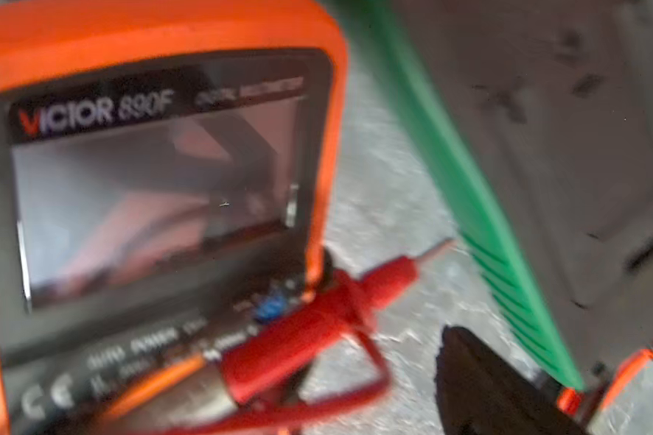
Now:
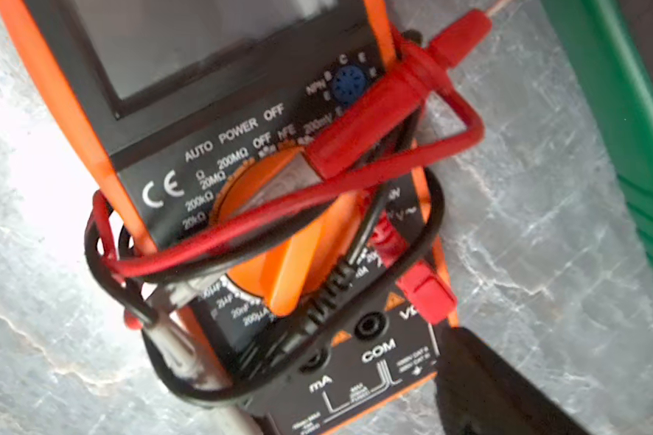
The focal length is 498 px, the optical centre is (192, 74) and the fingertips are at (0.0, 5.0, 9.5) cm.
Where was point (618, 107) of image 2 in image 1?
[450, 181]
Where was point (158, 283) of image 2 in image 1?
out of view
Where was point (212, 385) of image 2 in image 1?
out of view
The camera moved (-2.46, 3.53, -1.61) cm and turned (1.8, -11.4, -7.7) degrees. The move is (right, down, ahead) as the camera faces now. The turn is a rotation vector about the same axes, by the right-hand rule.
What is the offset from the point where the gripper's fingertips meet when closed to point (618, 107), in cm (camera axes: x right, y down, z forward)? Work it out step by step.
In image 1: (450, 181)
Lens distortion: small
With the camera's turn undone = (450, 181) rotated by (-1.8, 11.4, 7.7) degrees = (574, 259)
Shift in y = 259 - 107 = 152 px
Pixels from centre = 259 - 74 = 185 px
Depth = (focal length * move down - pixels from centre * move ahead) / shift = (498 * 3.53 - 185 * (-1.61)) / 152 = (1757.94 - (-297.85)) / 152 = 2055.79 / 152 = 13.5 cm
Right of the camera = (x - centre x) * depth / focal length = (618 - 192) * 13.5 / 498 = 11.5 cm
Down from the camera = (y - centre y) * depth / focal length = (107 - 74) * 13.5 / 498 = 0.9 cm
Offset = (right, down, depth) - fingertips = (11.5, 0.9, 13.5) - (0.0, 5.0, 9.5) = (11.5, -4.1, 4.0) cm
Between the fingers? no
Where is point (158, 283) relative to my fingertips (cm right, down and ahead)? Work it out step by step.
In image 1: out of view, so can't triangulate
Depth ≈ 12.6 cm
Right of the camera ≈ -0.9 cm
Down from the camera ≈ 5.0 cm
Offset = (right, down, depth) - fingertips = (-0.9, 5.0, 12.6) - (0.0, 5.0, 9.5) = (-0.9, 0.0, 3.1) cm
Between the fingers? no
